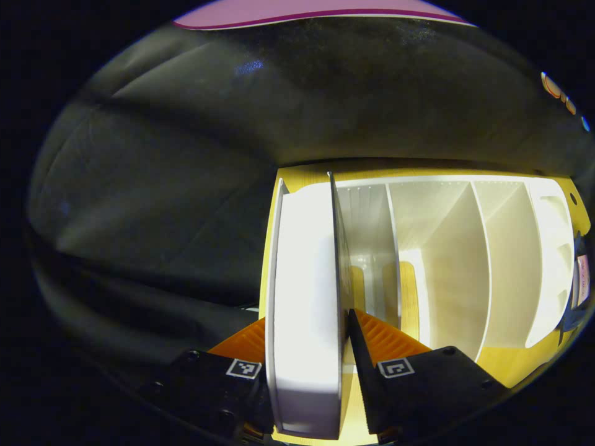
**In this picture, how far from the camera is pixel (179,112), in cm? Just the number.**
16.3

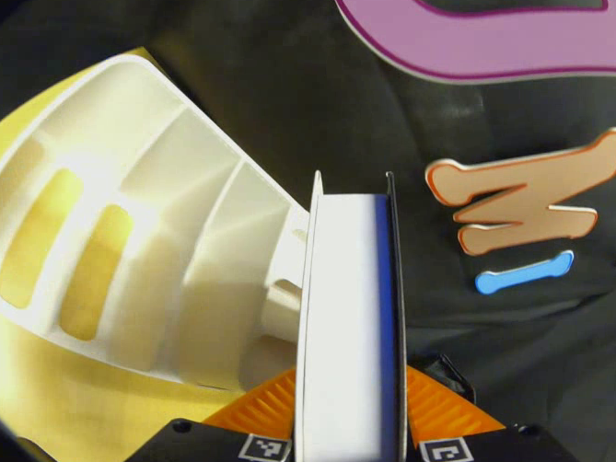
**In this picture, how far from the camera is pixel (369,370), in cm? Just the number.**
9.2

